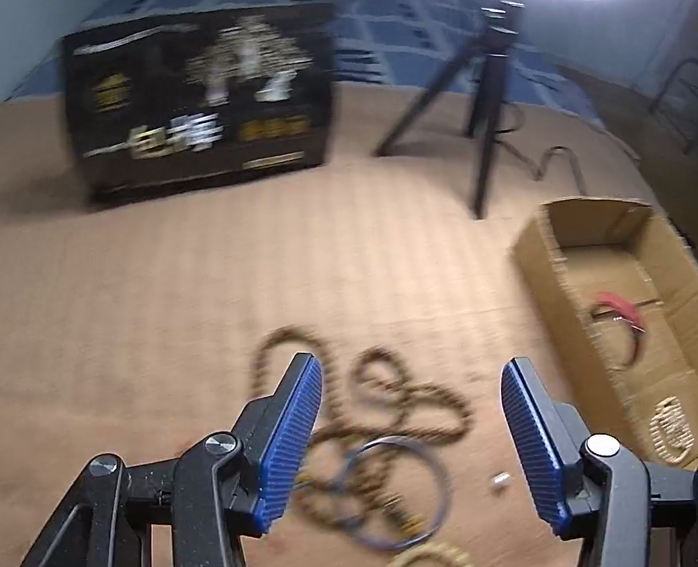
Of the spot at pixel [396, 76] and the spot at pixel [320, 449], the one sitting further away is the spot at pixel [396, 76].
Along the camera's viewing axis, the spot at pixel [454, 522] is 22.1 cm out.
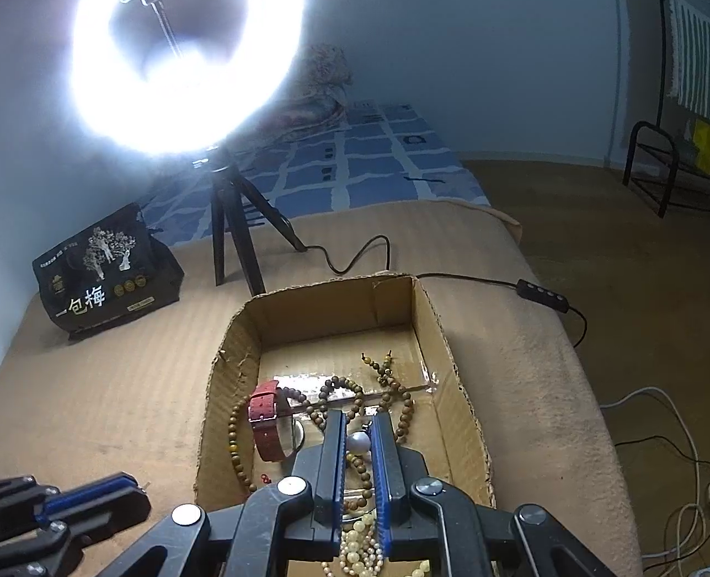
Of the spot at pixel [577, 174] and the spot at pixel [485, 402], the one sitting further away is the spot at pixel [577, 174].
Along the camera's viewing axis, the spot at pixel [221, 537] is 5.8 cm out.
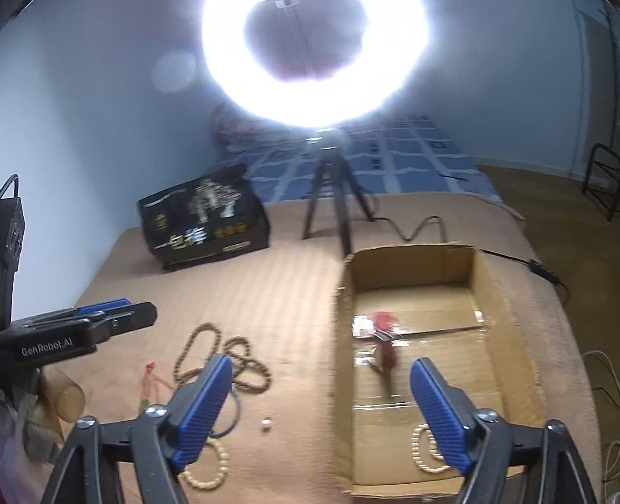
Of the spot at pixel [329, 444] and the spot at pixel [452, 191], the one sitting further away is the spot at pixel [452, 191].
Along the camera's viewing axis, the spot at pixel [169, 391] is 27.9 cm out.
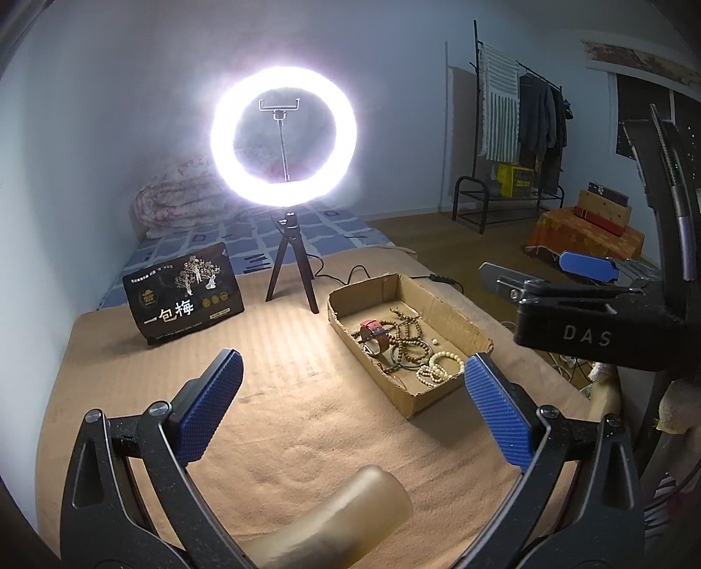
Of the spot at pixel [383, 352] and the spot at pixel [228, 82], the one sitting further away is the spot at pixel [228, 82].
Along the camera's viewing axis, the spot at pixel [478, 186] is 212.3 cm out.
